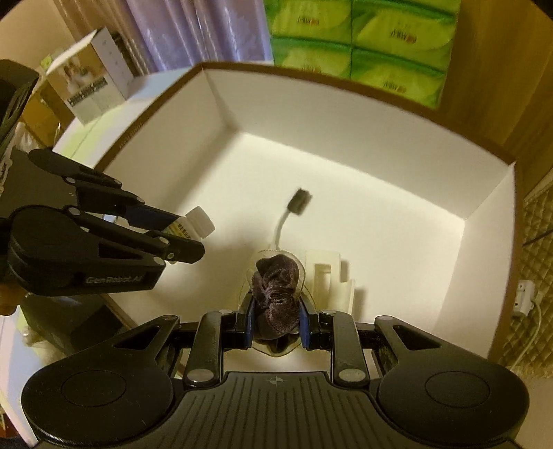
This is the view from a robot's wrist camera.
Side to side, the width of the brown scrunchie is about 0.02 m.
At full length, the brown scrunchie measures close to 0.04 m.
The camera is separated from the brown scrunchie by 0.13 m.
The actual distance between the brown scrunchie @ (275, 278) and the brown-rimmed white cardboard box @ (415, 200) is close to 0.21 m.
